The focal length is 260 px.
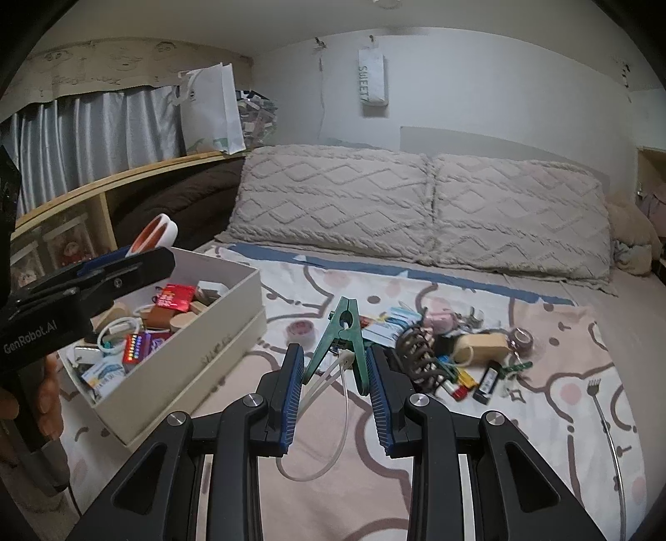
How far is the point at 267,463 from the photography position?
0.214 m

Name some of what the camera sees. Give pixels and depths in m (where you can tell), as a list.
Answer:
- box [217,333]: 0.303 m
- green clothes peg [346,337]: 0.122 m
- tape roll [302,329]: 0.386 m
- shelf [104,183]
- scissor handle [156,233]: 0.132 m
- red packet [175,298]: 0.375 m

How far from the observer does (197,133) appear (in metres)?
0.756

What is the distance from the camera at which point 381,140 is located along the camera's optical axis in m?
1.057

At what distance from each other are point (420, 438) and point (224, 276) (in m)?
0.410

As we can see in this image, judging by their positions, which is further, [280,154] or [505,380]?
[280,154]

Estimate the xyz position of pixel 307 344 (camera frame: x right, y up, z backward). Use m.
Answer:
(-0.041, -0.087, -0.380)

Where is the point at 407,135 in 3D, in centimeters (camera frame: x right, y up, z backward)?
(33.3, 69.1, -99.9)

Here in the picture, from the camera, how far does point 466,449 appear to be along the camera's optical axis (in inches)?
2.48

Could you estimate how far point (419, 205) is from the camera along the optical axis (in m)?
0.699

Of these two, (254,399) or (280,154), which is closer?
(254,399)

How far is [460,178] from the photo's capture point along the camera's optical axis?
668 millimetres

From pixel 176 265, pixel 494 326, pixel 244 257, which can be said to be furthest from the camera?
pixel 244 257

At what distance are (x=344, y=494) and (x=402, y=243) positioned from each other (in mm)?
608

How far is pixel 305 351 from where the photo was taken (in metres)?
0.376

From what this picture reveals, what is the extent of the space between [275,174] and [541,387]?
0.872 m

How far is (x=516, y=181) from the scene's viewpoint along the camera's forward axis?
590mm

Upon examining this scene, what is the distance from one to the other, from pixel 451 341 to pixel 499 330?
12.0cm
